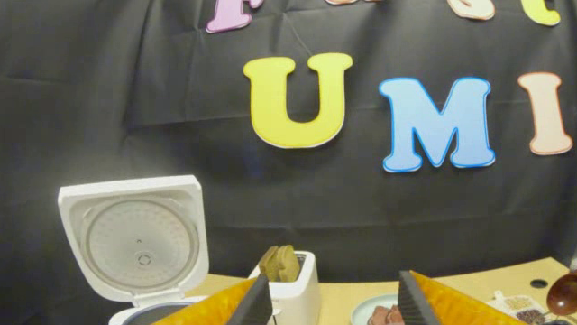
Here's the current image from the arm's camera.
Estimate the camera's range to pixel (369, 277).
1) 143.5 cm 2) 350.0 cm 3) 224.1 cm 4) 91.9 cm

4

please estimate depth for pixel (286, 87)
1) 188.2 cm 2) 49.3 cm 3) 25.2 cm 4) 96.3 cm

4

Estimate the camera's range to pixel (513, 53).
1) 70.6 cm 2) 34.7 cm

1

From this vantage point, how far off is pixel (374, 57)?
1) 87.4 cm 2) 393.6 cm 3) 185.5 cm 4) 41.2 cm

1

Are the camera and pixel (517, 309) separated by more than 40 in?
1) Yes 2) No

2

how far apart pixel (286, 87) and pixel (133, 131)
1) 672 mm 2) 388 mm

1

